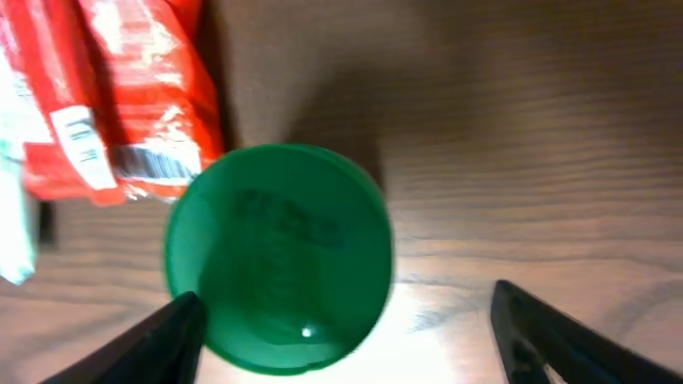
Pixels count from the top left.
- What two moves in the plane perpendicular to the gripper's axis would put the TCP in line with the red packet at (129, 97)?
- left: 89 mm, up: 46 mm
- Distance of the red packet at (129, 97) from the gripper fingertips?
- 126 mm
